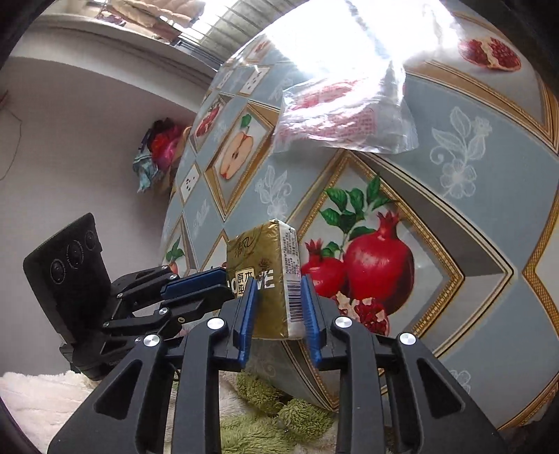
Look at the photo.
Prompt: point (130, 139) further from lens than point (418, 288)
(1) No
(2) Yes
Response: 2

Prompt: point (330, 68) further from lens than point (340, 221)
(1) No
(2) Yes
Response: 2

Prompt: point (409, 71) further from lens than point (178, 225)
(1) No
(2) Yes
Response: 1

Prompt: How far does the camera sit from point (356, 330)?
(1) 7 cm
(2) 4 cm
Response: 1

